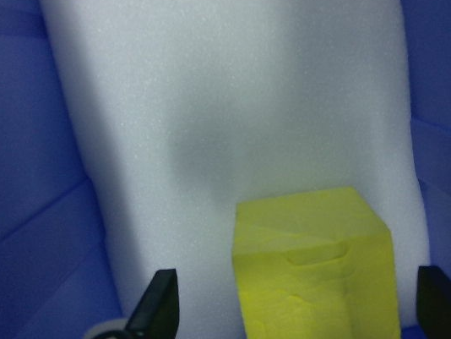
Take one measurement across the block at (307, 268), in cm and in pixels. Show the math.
True size ~ 6.3 cm
Opposite edges: (235, 275), (393, 261)
Size in pixels = sqrt((393 - 235)**2 + (275 - 261)**2) = 159 px
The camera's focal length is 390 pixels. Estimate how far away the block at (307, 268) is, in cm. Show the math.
Distance = focal length * true size / size in pixels = 390 * 6.3 / 159 = 15.5 cm
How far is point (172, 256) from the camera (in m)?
0.22
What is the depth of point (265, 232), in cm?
17.4
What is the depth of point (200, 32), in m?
0.20
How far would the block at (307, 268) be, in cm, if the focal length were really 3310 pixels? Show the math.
Distance = focal length * true size / size in pixels = 3310 * 6.3 / 159 = 131.2 cm
